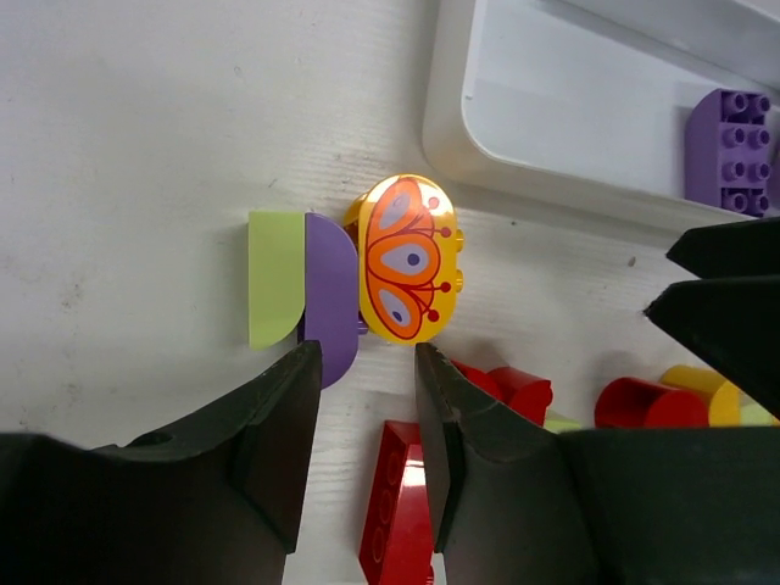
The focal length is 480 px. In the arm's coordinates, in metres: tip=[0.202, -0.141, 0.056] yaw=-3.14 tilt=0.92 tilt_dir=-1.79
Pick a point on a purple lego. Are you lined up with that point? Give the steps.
Purple lego: pixel (329, 322)
Going straight down, the gripper lands at: (358, 344)
Offset right in the image ~ -0.010 m
Offset up in the image ~ 0.009 m
Image right, in the arm's axes = (cos(yaw), sin(yaw)) = (cos(-3.14), sin(-3.14)) = (-1.000, -0.002)
Image up, in the arm's axes = (-sin(yaw), cos(yaw)) = (0.002, -1.000)
Move = offset right * image right + offset up * image up = -0.010 * (-1.000, -0.002) + 0.009 * (0.002, -1.000) = (0.010, -0.009) m
Target = tip + move = (0.202, -0.141) + (0.010, -0.009) = (0.212, -0.150) m
Length of the move = sqrt(0.010**2 + (-0.009)**2) = 0.013 m
Lined up (within 0.02 m)? 0.013 < 0.02, so yes
